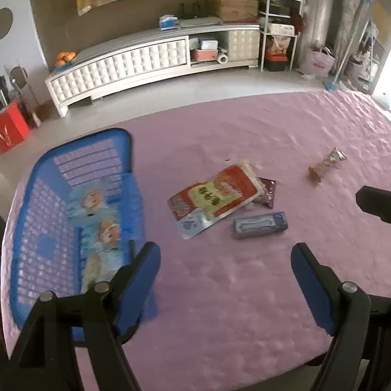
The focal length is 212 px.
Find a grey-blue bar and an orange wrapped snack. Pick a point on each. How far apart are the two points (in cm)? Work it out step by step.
Grey-blue bar: pixel (261, 226), depth ≈ 29.2 cm
Orange wrapped snack: pixel (326, 163), depth ≈ 35.4 cm
Difference across the image ≈ 16.7 cm
Depth difference = 35.4 - 29.2 = 6.2 cm
Distance = sqrt(difference across the image^2 + depth difference^2) = sqrt(16.7^2 + 6.2^2) = 17.8 cm
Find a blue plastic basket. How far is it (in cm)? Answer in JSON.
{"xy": [49, 170], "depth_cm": 24.3}
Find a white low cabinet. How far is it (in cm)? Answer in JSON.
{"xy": [152, 56], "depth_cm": 122.4}
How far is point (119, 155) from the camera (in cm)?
27.9
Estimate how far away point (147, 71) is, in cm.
130.0
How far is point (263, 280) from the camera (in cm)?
26.2
